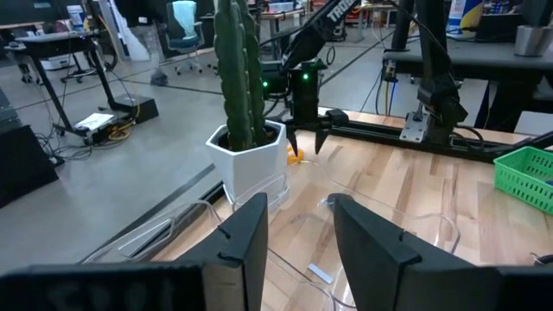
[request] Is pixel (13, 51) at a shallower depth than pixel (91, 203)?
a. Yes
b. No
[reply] b. No
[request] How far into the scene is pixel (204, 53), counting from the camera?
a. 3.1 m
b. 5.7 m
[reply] b. 5.7 m
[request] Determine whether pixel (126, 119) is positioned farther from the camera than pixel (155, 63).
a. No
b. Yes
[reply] a. No
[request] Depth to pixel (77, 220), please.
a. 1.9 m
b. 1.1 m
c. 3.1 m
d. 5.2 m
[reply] a. 1.9 m
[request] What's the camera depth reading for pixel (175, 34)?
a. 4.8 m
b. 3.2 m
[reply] a. 4.8 m
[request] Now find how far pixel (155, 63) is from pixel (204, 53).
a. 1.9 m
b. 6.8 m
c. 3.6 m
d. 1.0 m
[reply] d. 1.0 m
